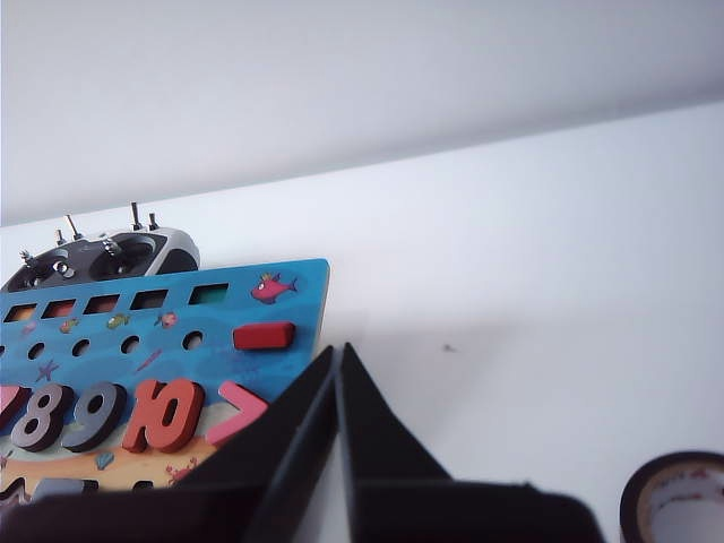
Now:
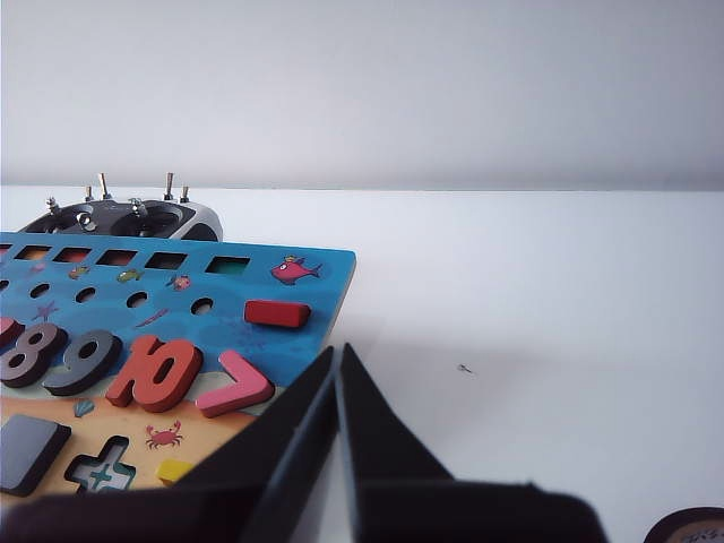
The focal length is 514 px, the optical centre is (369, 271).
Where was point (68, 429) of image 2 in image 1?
[95, 482]
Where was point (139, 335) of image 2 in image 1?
[140, 380]
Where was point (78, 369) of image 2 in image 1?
[91, 424]
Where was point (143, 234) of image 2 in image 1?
[121, 271]
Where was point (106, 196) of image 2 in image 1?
[77, 236]
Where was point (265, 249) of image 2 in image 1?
[240, 271]
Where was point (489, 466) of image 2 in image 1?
[483, 441]
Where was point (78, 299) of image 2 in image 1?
[74, 353]
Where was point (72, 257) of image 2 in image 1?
[59, 310]
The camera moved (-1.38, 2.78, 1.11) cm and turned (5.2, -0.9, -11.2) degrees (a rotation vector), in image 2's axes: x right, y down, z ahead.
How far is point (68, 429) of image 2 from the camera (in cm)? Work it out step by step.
Match in image 1: (95, 482)
Lens distortion: small
Corrected for the turn = (95, 482) rotated by (-5.2, 0.9, 11.2) degrees = (54, 477)
Shift in y = 477 - 429 = 48 px
Pixels from centre = 477 - 271 = 206 px
Depth = (focal length * move down - pixels from centre * move ahead) / shift = (514 * 2.78 - 206 * 1.11) / 48 = (1428.92 - 228.66) / 48 = 1200.26 / 48 = 25.0 cm
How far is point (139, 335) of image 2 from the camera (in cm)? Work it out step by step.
Match in image 1: (140, 380)
Lens distortion: small
Corrected for the turn = (140, 380) rotated by (-5.2, 0.9, 11.2) degrees = (124, 382)
Shift in y = 382 - 335 = 47 px
Pixels from centre = 382 - 271 = 111 px
Depth = (focal length * move down - pixels from centre * move ahead) / shift = (514 * 2.78 - 111 * 1.11) / 47 = (1428.92 - 123.21) / 47 = 1305.71 / 47 = 27.8 cm
